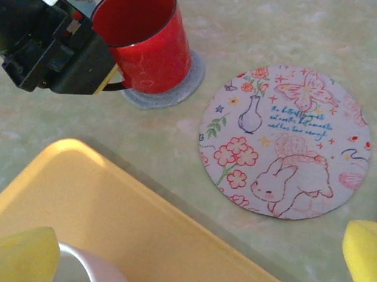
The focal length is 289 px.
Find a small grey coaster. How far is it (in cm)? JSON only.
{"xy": [178, 89], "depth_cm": 34.6}
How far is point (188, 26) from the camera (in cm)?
41.5
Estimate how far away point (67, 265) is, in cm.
19.6
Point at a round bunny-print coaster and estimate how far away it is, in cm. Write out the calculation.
Position in the image: (285, 143)
Edges: (201, 123), (369, 160)
Span in pixels = √((369 − 201)² + (160 − 123)²) = 172 px
Physical span ≈ 17.0 cm
Distance = focal length × physical span / span in pixels = 289 × 17.0 / 172 = 28.6 cm
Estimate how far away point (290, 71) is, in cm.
34.1
